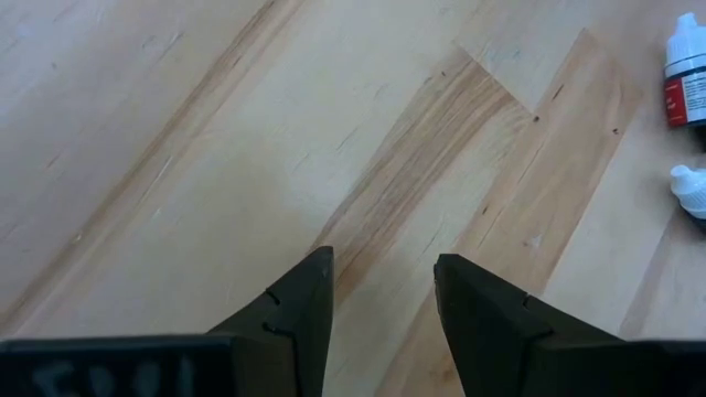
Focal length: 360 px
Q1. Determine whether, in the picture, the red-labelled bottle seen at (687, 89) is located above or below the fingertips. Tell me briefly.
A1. The red-labelled bottle seen at (687, 89) appears above the fingertips in the picture.

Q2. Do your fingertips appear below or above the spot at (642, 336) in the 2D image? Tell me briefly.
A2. The fingertips appear above the spot at (642, 336) in the 2D image.

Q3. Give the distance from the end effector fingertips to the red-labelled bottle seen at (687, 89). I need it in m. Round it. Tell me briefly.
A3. The fingertips are 0.15m from the red-labelled bottle seen at (687, 89).

